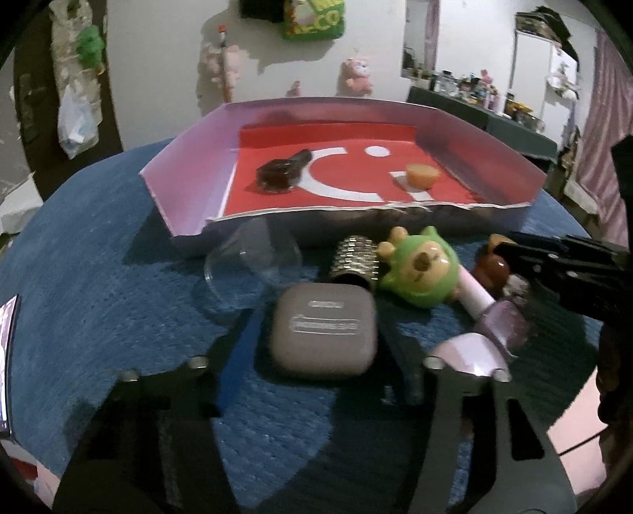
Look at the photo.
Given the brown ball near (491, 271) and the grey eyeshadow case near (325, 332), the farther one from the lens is the brown ball.
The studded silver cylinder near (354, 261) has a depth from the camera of 12.7 centimeters.
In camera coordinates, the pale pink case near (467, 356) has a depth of 8.5 centimeters.
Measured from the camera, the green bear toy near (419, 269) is 11.7 centimeters away.
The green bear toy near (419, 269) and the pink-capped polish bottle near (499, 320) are 5.7 centimeters apart.
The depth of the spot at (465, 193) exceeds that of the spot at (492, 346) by 13.1 centimeters.
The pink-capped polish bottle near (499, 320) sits 10.1 centimeters from the camera.
